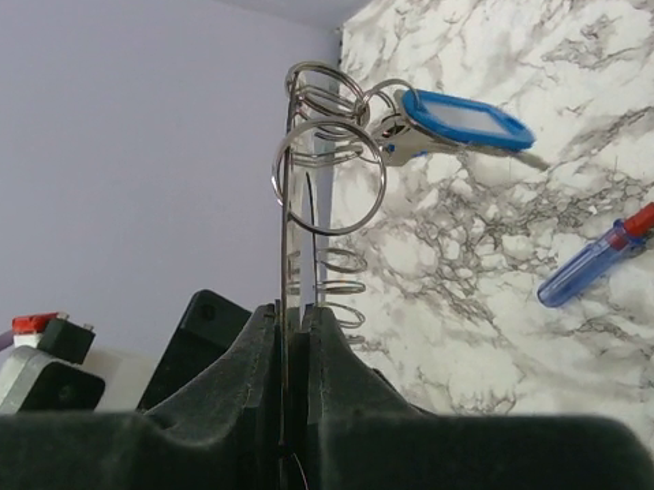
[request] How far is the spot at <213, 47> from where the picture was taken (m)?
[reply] Around 0.811 m.
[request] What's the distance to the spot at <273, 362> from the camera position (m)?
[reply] 0.104 m from the camera.
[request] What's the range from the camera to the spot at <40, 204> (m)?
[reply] Maybe 0.711 m.
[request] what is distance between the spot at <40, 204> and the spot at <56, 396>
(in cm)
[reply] I get 56.7 cm.
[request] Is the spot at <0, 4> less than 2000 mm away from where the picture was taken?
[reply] yes
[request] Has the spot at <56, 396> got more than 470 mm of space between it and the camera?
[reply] no
